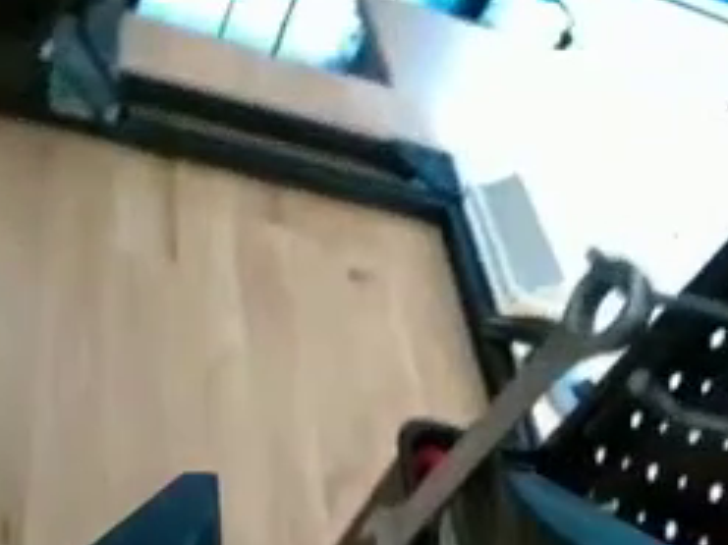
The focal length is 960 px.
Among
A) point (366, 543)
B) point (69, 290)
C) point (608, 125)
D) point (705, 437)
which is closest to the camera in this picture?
point (705, 437)

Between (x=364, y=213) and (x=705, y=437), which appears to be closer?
(x=705, y=437)

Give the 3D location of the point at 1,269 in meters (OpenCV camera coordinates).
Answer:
(-0.226, -0.002, 0.577)

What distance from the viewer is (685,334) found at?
35.5 centimetres

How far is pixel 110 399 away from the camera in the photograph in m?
0.546

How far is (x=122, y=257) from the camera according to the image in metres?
0.631

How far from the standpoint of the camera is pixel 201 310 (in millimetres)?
629

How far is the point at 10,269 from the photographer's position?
0.580 m

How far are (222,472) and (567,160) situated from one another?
0.617 metres

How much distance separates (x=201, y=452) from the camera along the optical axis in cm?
54.9

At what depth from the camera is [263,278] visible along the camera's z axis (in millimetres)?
680

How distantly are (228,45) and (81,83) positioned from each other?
203mm

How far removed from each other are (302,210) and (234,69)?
0.168 m

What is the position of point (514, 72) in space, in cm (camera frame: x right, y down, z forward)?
(19.9, -27.0, 135.2)

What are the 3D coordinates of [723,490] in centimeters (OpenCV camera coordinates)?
(11.9, 7.3, 32.5)

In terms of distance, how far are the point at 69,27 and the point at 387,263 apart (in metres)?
0.294

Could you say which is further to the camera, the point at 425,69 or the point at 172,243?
the point at 425,69

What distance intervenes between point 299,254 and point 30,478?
0.289 m

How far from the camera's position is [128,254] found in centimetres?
63.5

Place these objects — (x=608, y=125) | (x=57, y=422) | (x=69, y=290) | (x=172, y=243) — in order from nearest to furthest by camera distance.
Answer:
(x=57, y=422) → (x=69, y=290) → (x=172, y=243) → (x=608, y=125)

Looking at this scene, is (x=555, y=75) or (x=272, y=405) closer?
(x=272, y=405)

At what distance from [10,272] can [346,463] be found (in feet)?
0.792

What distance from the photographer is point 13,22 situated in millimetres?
648
